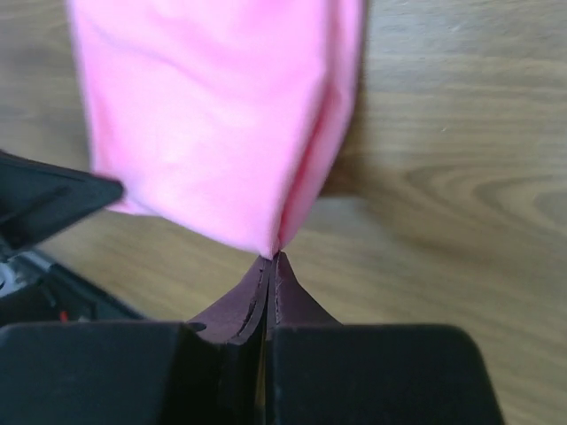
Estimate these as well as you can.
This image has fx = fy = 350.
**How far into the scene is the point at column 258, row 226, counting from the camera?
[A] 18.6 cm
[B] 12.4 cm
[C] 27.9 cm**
A

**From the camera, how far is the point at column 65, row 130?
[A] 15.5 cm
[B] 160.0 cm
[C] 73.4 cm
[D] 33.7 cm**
D

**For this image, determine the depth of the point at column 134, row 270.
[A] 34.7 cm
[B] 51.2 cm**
A

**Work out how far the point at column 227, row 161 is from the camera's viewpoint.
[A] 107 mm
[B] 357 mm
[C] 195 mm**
C

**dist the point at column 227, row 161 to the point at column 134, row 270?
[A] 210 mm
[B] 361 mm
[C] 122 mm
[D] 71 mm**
A

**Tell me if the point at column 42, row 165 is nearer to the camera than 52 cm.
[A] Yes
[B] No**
A

